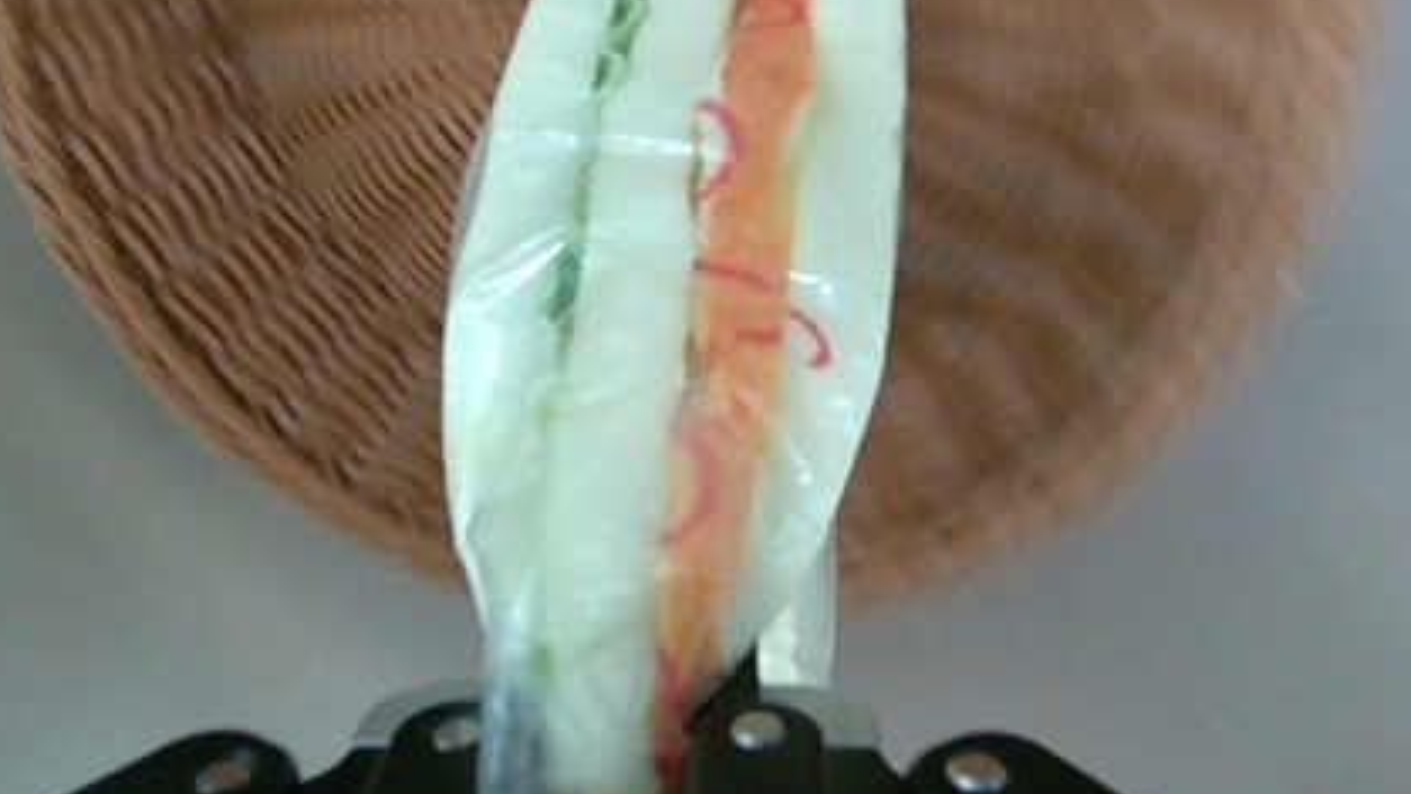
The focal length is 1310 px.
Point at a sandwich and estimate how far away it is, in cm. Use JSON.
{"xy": [680, 329], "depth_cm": 14.2}
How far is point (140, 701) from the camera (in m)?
0.422
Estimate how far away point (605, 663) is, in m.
0.126
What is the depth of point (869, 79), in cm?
16.3
